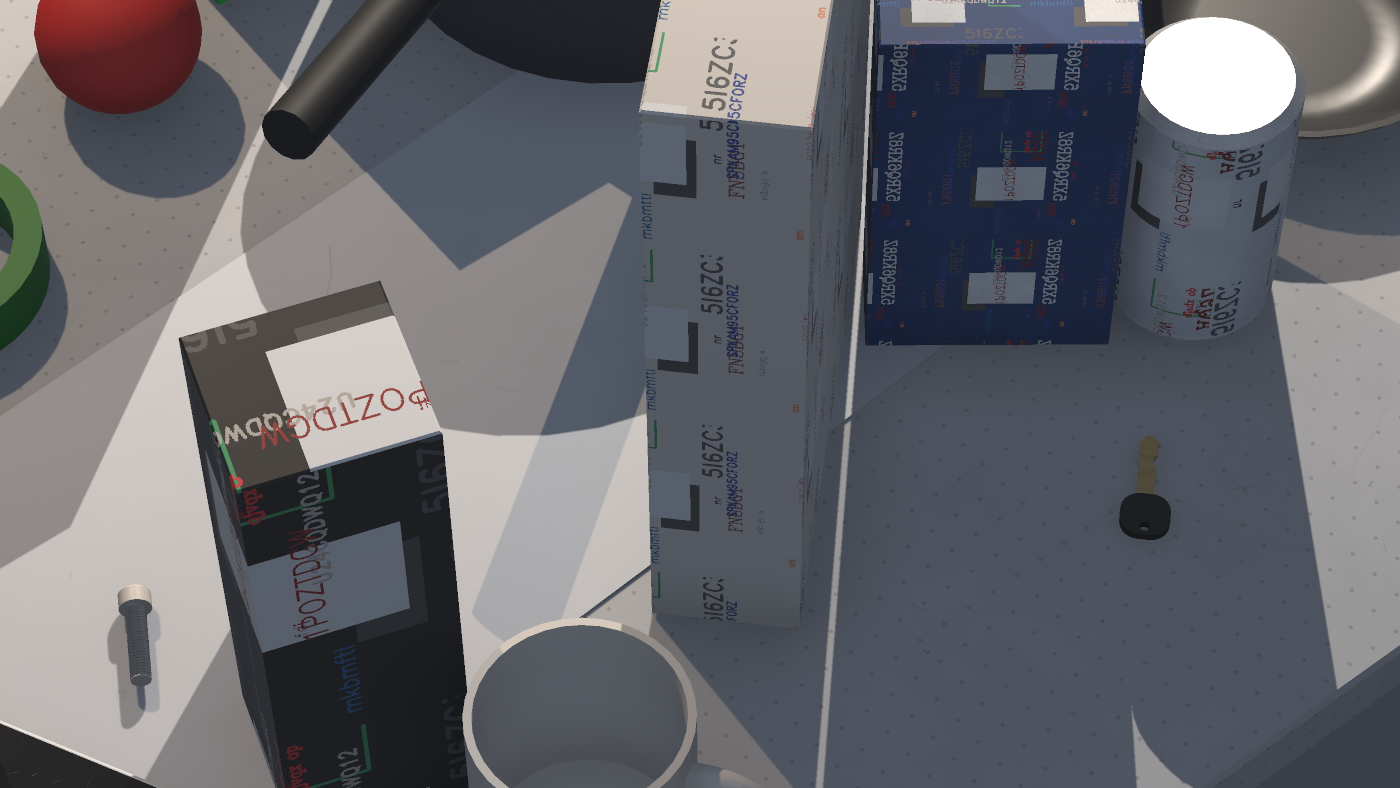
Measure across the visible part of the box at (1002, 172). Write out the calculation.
True size: about 9.7 cm
Edge pixels: (867, 172), (1129, 172)
Size in pixels = 1129 - 867 = 262 px
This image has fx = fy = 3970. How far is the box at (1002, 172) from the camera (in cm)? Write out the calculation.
Distance from the camera = focal length * true size / size in pixels = 3970 * 9.7 / 262 = 147.0 cm
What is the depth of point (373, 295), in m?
1.29
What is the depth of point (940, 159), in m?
1.46
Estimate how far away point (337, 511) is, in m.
1.27
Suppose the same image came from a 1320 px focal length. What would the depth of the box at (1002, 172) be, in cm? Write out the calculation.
Distance from the camera = focal length * true size / size in pixels = 1320 * 9.7 / 262 = 48.9 cm
